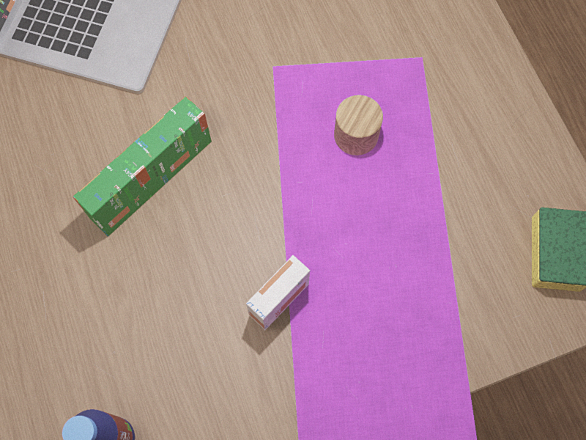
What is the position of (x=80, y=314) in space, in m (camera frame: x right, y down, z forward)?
(-0.258, 0.114, 0.906)

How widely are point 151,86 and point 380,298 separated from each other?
417mm

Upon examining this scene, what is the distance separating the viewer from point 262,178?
37.92 inches

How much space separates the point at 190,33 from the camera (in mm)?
1033

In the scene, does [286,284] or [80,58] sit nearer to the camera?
[286,284]

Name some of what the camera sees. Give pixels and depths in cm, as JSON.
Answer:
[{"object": "box", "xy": [278, 292], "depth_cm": 84.4}]

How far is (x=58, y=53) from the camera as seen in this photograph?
100.8cm

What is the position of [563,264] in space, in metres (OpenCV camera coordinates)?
(0.322, 0.053, 0.889)

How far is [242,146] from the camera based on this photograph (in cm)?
97.8

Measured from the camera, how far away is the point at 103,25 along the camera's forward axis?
3.356 ft

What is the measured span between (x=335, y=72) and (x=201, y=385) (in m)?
0.447

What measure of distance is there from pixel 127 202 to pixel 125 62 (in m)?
0.213

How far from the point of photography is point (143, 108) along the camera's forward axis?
0.996 m

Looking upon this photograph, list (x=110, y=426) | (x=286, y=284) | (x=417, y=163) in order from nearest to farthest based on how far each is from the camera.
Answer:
(x=110, y=426) < (x=286, y=284) < (x=417, y=163)

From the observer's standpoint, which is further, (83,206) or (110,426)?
(83,206)

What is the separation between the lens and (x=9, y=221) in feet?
3.098

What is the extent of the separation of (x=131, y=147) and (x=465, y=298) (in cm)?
44.3

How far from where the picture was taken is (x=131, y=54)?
3.308 feet
